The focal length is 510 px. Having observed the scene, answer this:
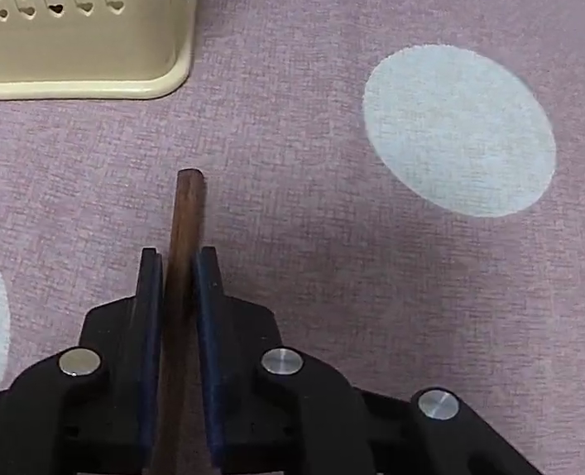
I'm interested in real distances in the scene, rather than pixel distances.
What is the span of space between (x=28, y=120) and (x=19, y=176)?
0.86 inches

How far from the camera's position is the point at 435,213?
14.7 cm

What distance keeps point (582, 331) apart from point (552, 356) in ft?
0.045

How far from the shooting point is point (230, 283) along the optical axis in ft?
0.437

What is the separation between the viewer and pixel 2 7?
0.375 feet

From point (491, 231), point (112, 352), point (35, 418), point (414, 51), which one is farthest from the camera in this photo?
point (414, 51)

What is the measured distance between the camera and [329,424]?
7.0 centimetres

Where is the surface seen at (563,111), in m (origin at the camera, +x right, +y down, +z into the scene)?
(0.103, -0.040, 0.167)

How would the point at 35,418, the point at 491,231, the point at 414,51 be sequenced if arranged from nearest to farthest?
the point at 35,418, the point at 491,231, the point at 414,51

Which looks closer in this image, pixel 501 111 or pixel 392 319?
pixel 392 319

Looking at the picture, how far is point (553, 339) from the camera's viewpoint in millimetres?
133

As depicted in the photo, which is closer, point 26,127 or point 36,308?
point 36,308

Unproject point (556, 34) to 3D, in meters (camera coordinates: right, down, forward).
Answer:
(0.118, -0.077, 0.185)

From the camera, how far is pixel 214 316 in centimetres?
9.6

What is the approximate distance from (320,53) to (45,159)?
0.099 metres

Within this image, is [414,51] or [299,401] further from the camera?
[414,51]

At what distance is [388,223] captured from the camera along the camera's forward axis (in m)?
0.144

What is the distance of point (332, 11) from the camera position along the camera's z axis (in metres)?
0.178

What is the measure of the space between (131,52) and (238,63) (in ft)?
0.129

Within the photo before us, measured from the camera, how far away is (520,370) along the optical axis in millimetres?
129

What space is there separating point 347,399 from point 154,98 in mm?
118

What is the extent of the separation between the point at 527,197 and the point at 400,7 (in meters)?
0.088

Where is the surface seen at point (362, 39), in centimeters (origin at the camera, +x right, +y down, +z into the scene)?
(2.7, -6.9, 17.3)
